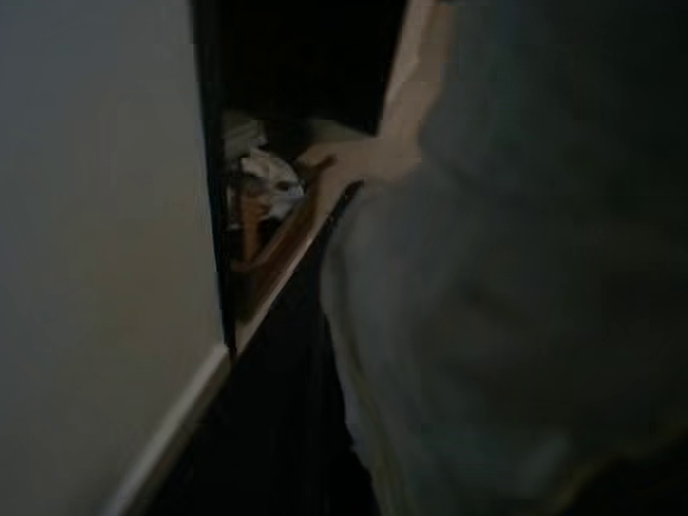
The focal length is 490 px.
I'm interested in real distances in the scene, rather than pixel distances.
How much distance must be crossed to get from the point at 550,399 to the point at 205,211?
501mm

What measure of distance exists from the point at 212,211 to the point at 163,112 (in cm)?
16.5

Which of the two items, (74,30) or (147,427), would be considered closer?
(74,30)

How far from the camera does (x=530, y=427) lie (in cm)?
6.6

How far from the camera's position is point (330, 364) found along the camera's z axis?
0.228 ft

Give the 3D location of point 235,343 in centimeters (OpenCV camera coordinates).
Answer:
(-17.5, 13.8, 78.1)

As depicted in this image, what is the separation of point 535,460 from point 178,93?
40.9 centimetres

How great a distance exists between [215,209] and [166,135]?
0.477 feet

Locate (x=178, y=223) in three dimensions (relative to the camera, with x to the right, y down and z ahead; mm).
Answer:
(-166, -35, 486)

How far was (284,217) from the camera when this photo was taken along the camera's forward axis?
34.02 inches

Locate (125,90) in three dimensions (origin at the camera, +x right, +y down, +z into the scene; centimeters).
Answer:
(-15.7, -12.0, 34.4)

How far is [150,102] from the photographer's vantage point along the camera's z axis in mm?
374

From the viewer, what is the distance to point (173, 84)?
1.283 ft

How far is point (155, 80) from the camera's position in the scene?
0.369 m

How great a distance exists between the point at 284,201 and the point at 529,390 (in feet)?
2.709

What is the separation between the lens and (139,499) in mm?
623

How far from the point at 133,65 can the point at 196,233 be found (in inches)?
8.60

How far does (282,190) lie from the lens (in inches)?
34.59

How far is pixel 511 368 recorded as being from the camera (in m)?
0.065
